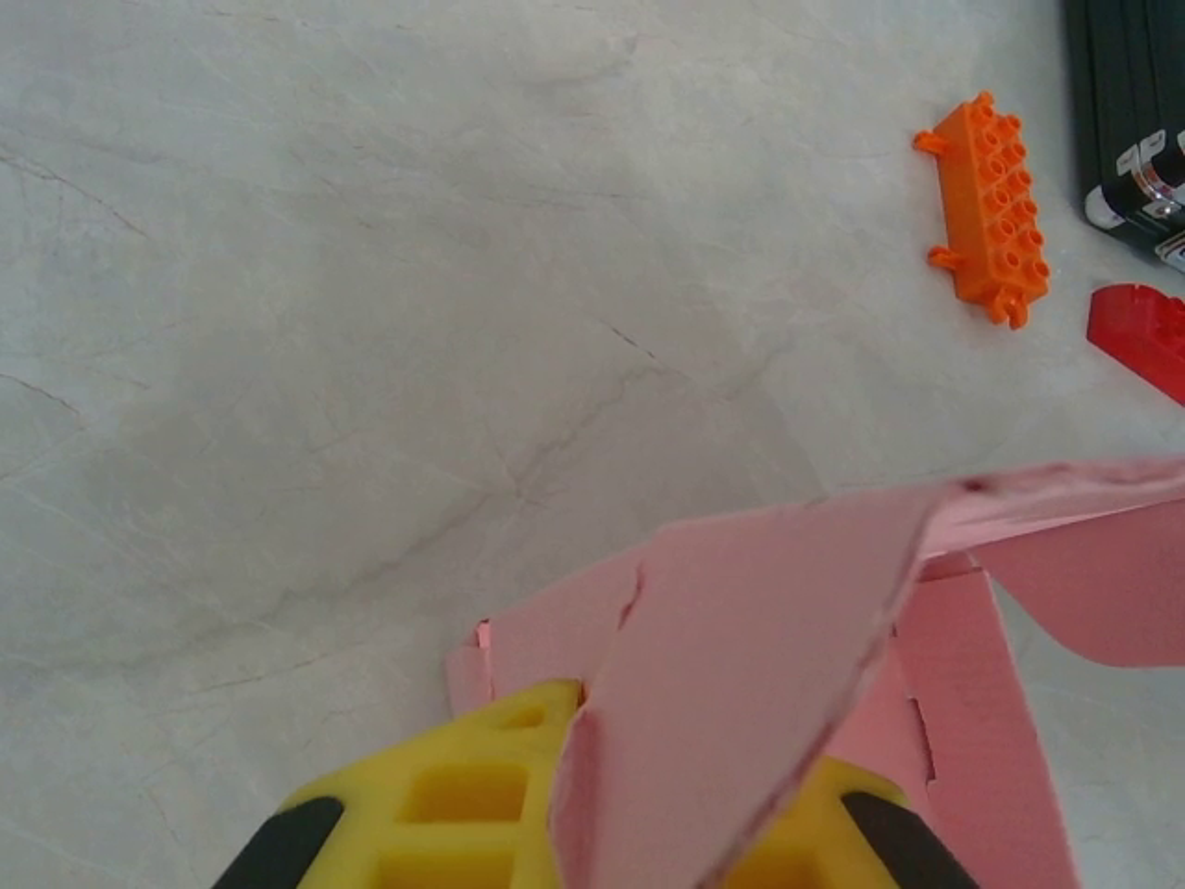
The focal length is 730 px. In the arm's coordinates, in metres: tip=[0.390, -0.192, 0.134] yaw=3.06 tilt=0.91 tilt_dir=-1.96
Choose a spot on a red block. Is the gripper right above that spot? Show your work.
Red block: pixel (1137, 323)
Where the gripper would land: (431, 737)
Gap right in the picture ≈ 0.301 m
Gap up in the picture ≈ 0.173 m
Picture right, in the arm's axes = (cos(yaw), sin(yaw)) = (cos(3.06), sin(3.06)) = (-0.997, 0.082)
Picture up, in the arm's axes = (-sin(yaw), cos(yaw)) = (-0.082, -0.997)
Move = gap right × picture right + gap up × picture up = 0.301 × (-0.997, 0.082) + 0.173 × (-0.082, -0.997) = (-0.314, -0.148) m
Target = tip + move = (0.390, -0.192) + (-0.314, -0.148) = (0.076, -0.340) m
Length of the move = √((-0.314)² + (-0.148)²) = 0.347 m
Lined up (within 0.02 m)? 0.347 ≥ 0.02, so no
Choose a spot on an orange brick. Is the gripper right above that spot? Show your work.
Orange brick: pixel (993, 258)
Where the gripper would land: (431, 737)
Gap right in the picture ≈ 0.215 m
Gap up in the picture ≈ 0.185 m
Picture right, in the arm's axes = (cos(yaw), sin(yaw)) = (cos(3.06), sin(3.06)) = (-0.997, 0.082)
Picture up, in the arm's axes = (-sin(yaw), cos(yaw)) = (-0.082, -0.997)
Move = gap right × picture right + gap up × picture up = 0.215 × (-0.997, 0.082) + 0.185 × (-0.082, -0.997) = (-0.230, -0.167) m
Target = tip + move = (0.390, -0.192) + (-0.230, -0.167) = (0.160, -0.359) m
Length of the move = √((-0.230)² + (-0.167)²) = 0.284 m
Lined up (within 0.02 m)? 0.284 ≥ 0.02, so no
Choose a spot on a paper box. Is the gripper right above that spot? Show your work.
Paper box: pixel (902, 686)
Where the gripper would land: (431, 737)
Gap right in the picture ≈ 0.139 m
Gap up in the picture ≈ 0.013 m
Picture right, in the arm's axes = (cos(yaw), sin(yaw)) = (cos(3.06), sin(3.06)) = (-0.997, 0.082)
Picture up, in the arm's axes = (-sin(yaw), cos(yaw)) = (-0.082, -0.997)
Move = gap right × picture right + gap up × picture up = 0.139 × (-0.997, 0.082) + 0.013 × (-0.082, -0.997) = (-0.140, -0.002) m
Target = tip + move = (0.390, -0.192) + (-0.140, -0.002) = (0.250, -0.194) m
Length of the move = √((-0.140)² + (-0.002)²) = 0.140 m
Lined up (within 0.02 m)? 0.140 ≥ 0.02, so no
